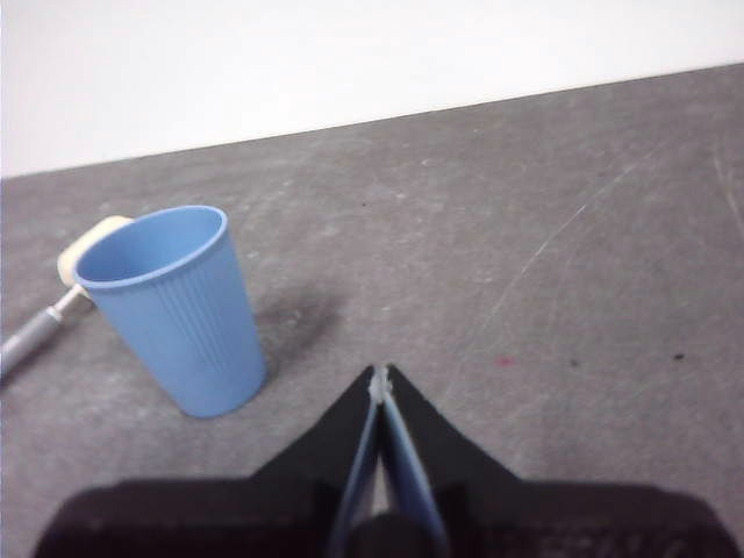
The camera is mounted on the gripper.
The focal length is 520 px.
The camera sees the cup at pixel (164, 278) at a depth of 250 millimeters.
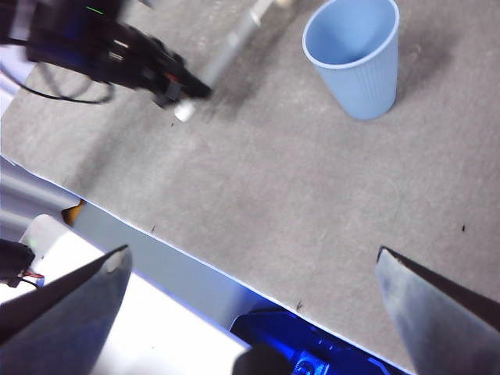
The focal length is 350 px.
The camera sees the cup at pixel (349, 39) at a depth of 356 millimeters.
